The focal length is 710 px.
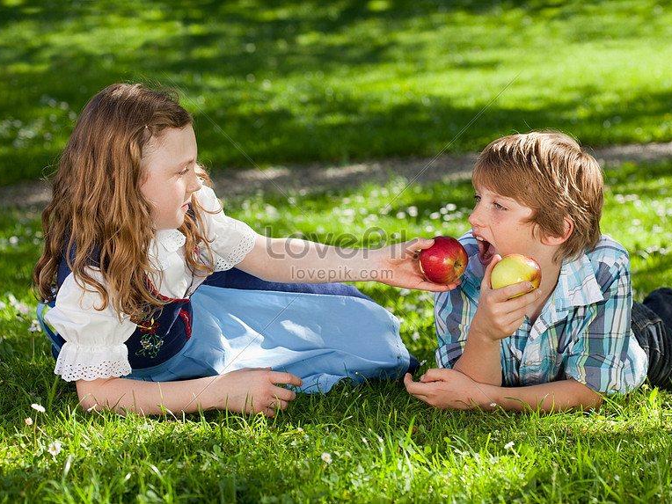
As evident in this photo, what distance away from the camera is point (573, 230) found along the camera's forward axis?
2915mm

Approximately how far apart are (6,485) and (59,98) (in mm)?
8886

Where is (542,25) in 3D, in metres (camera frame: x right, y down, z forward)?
(4.58, -5.01, 15.66)

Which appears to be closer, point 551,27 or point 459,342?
point 459,342

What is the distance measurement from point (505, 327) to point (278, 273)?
3.88ft

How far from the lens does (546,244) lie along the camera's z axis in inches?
117

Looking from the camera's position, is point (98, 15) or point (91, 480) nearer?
point (91, 480)

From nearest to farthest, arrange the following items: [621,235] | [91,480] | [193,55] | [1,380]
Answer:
[91,480], [1,380], [621,235], [193,55]

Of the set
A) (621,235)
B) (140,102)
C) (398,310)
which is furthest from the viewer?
(621,235)

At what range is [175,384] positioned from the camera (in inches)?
114

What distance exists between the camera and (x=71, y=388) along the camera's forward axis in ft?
10.4

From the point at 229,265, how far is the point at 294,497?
139 centimetres

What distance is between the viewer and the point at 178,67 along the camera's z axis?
12.1m

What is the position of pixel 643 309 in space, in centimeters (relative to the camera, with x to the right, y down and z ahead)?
(150, 28, 343)

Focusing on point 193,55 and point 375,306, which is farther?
point 193,55

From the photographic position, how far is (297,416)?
113 inches

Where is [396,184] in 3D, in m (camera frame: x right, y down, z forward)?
(0.59, -0.66, 6.87)

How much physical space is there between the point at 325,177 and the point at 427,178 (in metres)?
1.13

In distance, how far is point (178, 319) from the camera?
3.14 metres

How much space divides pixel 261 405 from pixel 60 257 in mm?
994

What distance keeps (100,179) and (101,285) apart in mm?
395

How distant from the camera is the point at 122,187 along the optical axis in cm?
263

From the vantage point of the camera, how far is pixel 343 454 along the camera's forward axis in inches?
95.4
